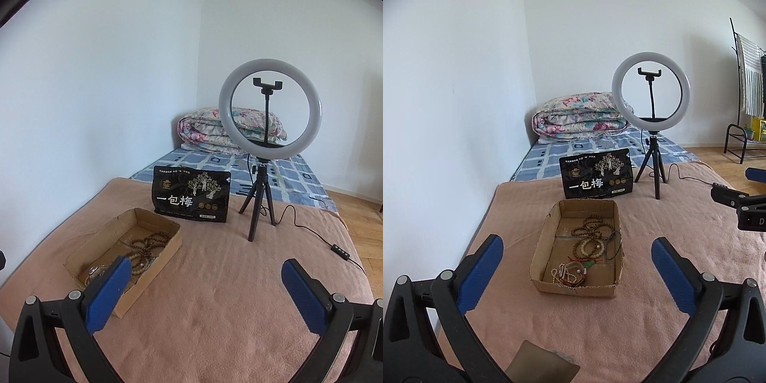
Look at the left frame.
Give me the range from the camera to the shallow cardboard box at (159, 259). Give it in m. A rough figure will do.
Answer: 0.35 meters.
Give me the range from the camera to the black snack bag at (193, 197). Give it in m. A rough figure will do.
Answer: 0.53 meters.
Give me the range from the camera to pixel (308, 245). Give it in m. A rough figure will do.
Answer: 0.42 meters.
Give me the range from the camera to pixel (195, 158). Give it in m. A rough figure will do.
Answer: 1.11 meters.
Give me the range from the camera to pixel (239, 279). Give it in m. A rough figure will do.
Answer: 0.35 meters.
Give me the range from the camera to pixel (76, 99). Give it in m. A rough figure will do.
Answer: 0.48 meters.
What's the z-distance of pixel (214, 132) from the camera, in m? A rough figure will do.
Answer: 1.18 meters.
